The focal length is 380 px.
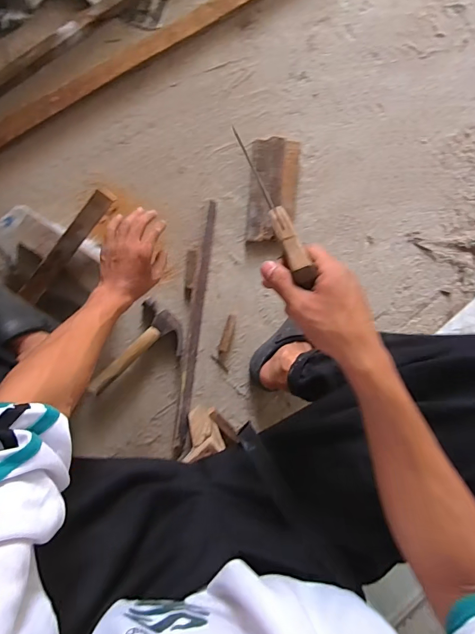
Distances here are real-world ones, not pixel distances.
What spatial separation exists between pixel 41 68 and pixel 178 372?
63.0 centimetres

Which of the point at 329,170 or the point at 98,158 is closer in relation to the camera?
the point at 98,158

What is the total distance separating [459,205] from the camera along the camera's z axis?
0.868m

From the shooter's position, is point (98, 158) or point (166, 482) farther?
point (98, 158)

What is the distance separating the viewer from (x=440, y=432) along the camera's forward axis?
0.377 meters

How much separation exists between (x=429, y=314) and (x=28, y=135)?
917mm

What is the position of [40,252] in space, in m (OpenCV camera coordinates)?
(-0.335, -0.109, 0.638)

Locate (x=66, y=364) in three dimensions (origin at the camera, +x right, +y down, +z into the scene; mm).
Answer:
(-184, 52, 405)

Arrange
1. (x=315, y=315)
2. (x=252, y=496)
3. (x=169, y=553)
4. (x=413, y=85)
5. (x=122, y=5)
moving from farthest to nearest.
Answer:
(x=413, y=85)
(x=122, y=5)
(x=252, y=496)
(x=169, y=553)
(x=315, y=315)

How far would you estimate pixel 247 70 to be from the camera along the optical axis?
0.775 meters

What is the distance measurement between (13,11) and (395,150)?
80.1 cm

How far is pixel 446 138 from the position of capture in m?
0.860

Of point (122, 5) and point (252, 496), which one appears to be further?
point (122, 5)

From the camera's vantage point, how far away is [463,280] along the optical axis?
882 mm

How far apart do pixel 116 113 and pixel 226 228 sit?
30.9 cm

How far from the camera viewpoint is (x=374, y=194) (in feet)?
2.769

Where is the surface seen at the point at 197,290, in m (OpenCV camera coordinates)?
(-0.082, -0.054, 0.762)

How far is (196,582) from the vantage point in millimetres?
392

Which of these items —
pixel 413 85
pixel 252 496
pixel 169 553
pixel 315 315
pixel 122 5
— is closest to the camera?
pixel 315 315

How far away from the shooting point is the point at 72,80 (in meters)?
0.706

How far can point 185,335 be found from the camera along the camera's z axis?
0.764m

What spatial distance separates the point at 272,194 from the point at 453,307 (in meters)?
0.487

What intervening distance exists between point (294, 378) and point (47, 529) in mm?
448
